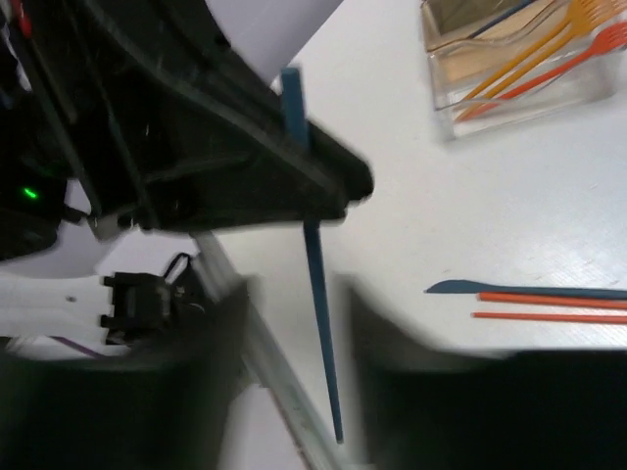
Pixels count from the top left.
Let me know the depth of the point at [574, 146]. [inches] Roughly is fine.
14

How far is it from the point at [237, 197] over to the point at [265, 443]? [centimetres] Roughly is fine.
38

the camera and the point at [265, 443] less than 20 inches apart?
Yes.

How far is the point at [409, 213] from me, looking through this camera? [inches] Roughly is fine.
17

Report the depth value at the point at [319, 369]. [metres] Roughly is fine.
0.43

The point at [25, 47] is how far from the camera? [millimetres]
130

